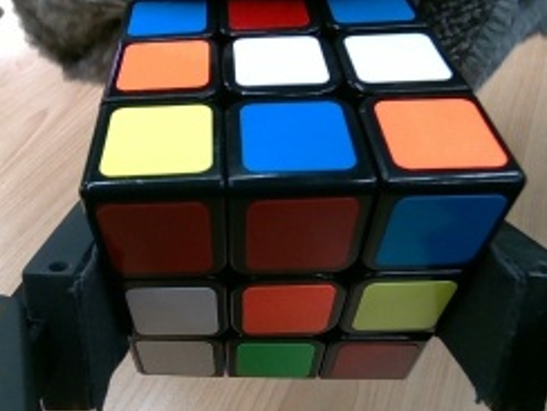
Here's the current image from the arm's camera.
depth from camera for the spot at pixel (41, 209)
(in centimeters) ~23.7cm
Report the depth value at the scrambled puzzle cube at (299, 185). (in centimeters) ~6.8cm
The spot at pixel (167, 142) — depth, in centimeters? ~7.1cm
